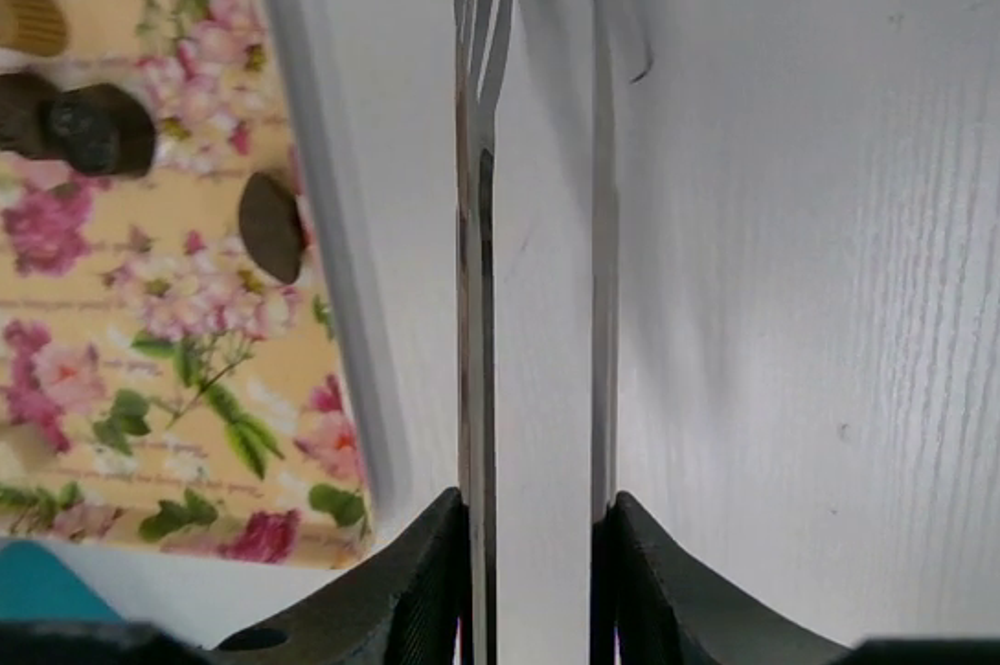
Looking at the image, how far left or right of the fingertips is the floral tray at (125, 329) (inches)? left by 6.0 inches
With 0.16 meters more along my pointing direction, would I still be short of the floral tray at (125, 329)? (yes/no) no
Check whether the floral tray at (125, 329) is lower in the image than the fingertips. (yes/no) no
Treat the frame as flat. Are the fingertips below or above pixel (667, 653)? above
